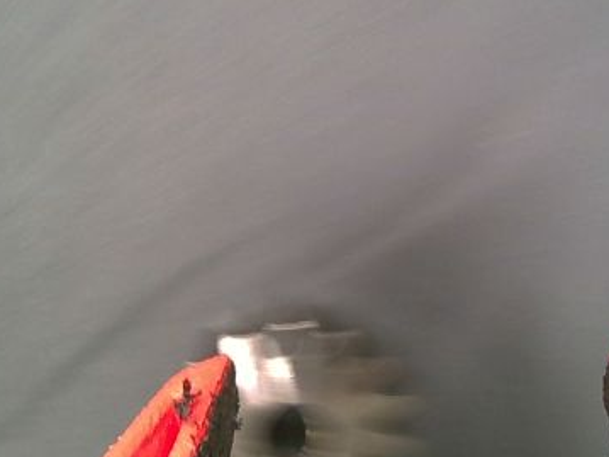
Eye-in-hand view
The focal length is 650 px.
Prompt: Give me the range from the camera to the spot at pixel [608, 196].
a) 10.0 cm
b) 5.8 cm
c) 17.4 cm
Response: c

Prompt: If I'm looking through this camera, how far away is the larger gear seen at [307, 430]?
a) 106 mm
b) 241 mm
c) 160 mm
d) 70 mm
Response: c

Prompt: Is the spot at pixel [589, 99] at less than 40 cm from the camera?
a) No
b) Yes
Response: b

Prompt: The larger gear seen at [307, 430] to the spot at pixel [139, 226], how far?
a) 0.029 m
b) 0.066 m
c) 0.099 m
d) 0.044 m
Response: b

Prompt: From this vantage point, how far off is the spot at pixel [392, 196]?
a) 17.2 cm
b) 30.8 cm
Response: a

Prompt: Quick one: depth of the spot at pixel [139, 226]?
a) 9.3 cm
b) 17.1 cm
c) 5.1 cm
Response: b

